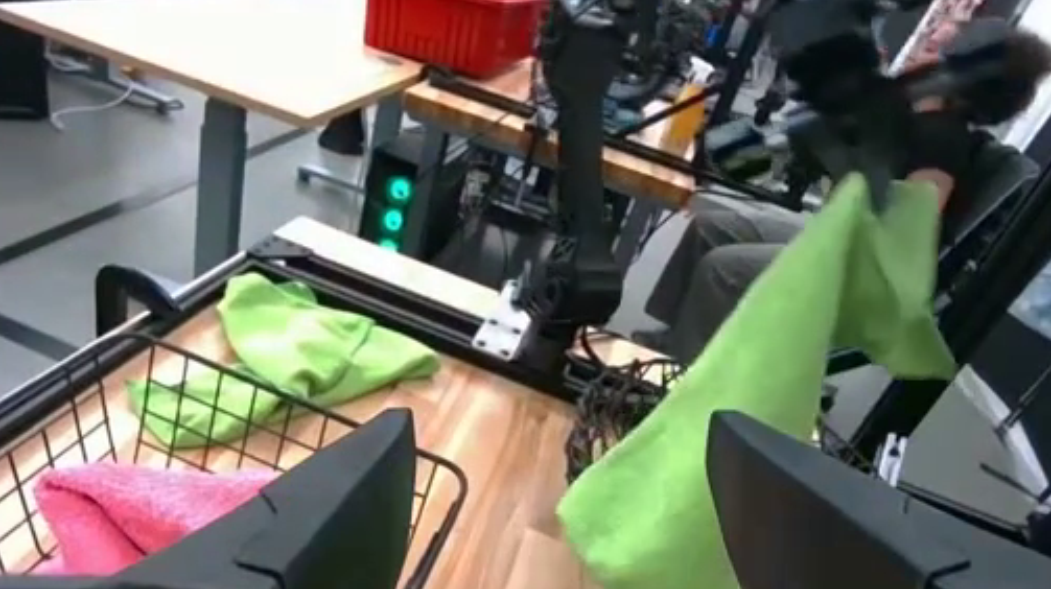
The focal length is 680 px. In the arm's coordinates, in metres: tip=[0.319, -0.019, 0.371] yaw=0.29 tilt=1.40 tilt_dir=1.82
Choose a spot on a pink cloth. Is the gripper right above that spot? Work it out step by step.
Pink cloth: at (120, 510)
Where the gripper would land: below the image
Gap right in the image ≈ -0.178 m
Gap up in the image ≈ 0.211 m
Image right, in the arm's axes = (cos(yaw), sin(yaw)) = (cos(0.29), sin(0.29)) = (0.958, 0.286)
Image up, in the arm's axes = (-sin(yaw), cos(yaw)) = (-0.286, 0.958)
Move = gap right * image right + gap up * image up = -0.178 * (0.958, 0.286) + 0.211 * (-0.286, 0.958) = (-0.231, 0.151) m
New position = tip + move = (0.319, -0.019) + (-0.231, 0.151) = (0.088, 0.132) m
Length of the move = sqrt((-0.231)^2 + 0.151^2) = 0.276 m
Lined up (within 0.02 m)? 0.276 >= 0.02, so no
